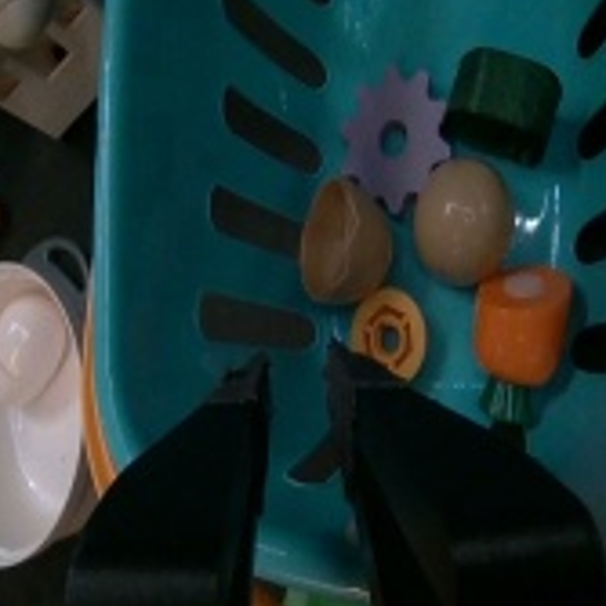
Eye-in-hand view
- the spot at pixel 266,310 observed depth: 0.24 metres
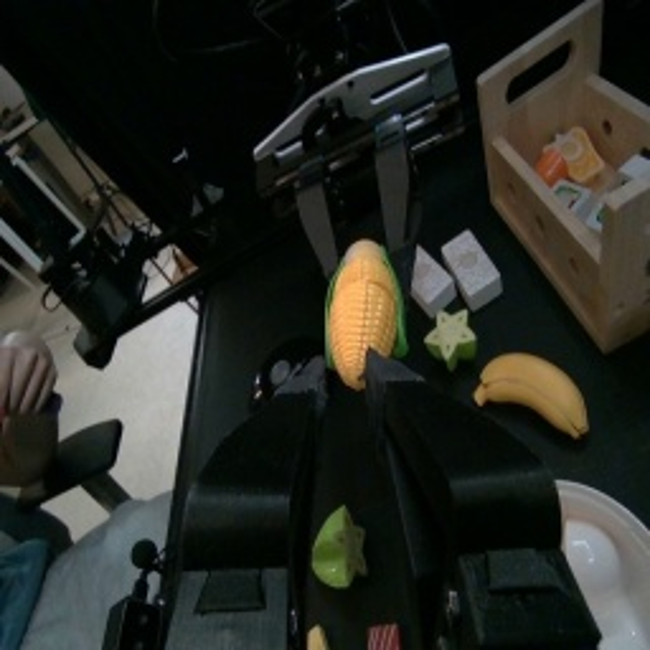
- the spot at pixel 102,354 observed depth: 0.77 metres
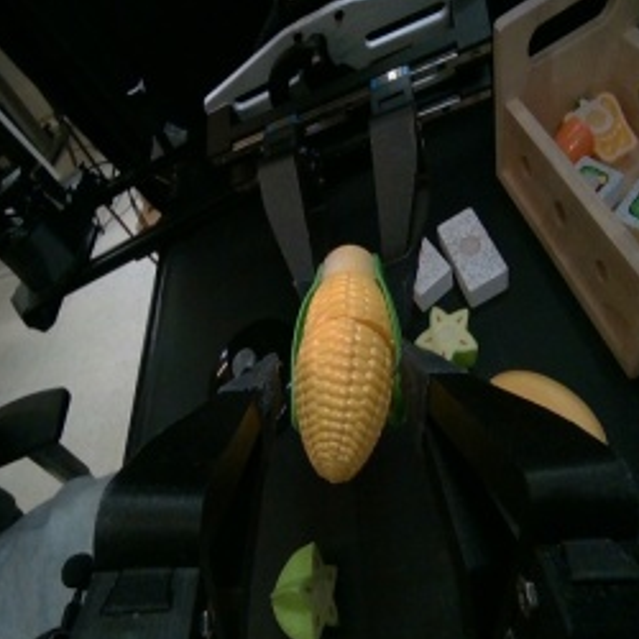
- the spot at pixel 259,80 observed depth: 0.22 metres
